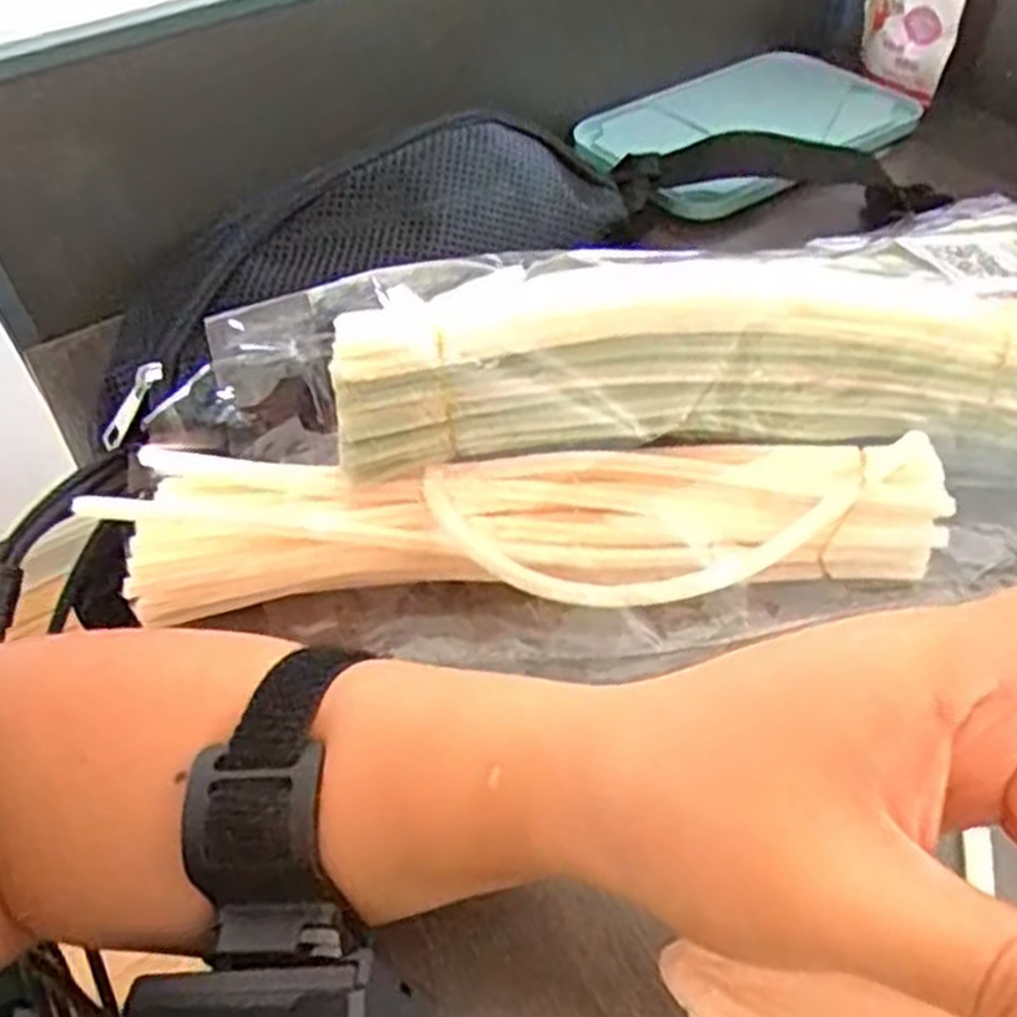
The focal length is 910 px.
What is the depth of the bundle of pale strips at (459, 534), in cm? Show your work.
Opposite edges: (82, 517), (952, 506)
Actual size ~ 32.1 cm
Size in pixels = sqrt((952 - 82)**2 + (517 - 506)**2) = 870 px
Depth = focal length * actual size / size in pixels = 910 * 32.1 / 870 = 33.6 cm
